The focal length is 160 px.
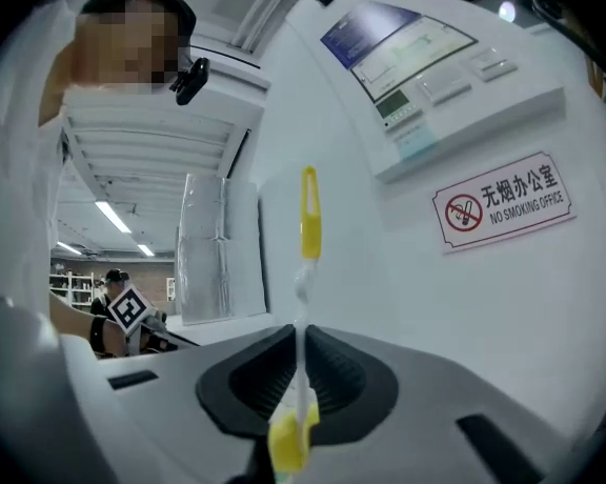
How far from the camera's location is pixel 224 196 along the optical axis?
71.0 cm

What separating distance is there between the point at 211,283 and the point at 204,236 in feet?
0.666

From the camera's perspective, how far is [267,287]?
719 mm

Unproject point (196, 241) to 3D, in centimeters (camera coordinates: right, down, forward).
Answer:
(-44.3, -0.5, 58.4)

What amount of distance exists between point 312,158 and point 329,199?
0.191 m

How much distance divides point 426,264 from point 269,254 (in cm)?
60.6

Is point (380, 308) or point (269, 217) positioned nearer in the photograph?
point (380, 308)

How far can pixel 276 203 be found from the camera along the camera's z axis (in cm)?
70.7

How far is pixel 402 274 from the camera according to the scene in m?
0.285

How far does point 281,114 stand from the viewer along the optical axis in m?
0.764

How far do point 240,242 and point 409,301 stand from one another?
66.8 cm

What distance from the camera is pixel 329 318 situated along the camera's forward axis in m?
0.420

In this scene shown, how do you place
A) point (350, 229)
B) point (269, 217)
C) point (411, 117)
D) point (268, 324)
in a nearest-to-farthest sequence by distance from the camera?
point (411, 117) → point (350, 229) → point (268, 324) → point (269, 217)

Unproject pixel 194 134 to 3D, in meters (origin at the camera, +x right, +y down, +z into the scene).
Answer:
(-1.118, -1.128, 1.267)

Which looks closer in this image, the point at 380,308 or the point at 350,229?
the point at 380,308

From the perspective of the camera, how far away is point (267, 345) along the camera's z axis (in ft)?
0.248

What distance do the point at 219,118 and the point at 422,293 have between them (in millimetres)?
1552

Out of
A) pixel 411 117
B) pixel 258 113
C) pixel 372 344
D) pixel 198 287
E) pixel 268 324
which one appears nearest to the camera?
pixel 372 344

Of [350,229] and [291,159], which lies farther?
[291,159]

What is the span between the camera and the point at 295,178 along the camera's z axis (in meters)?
0.604

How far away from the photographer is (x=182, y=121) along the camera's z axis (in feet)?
3.562

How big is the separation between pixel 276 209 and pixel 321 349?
0.669m

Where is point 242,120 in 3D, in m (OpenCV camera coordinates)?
(-0.476, -0.972, 1.043)
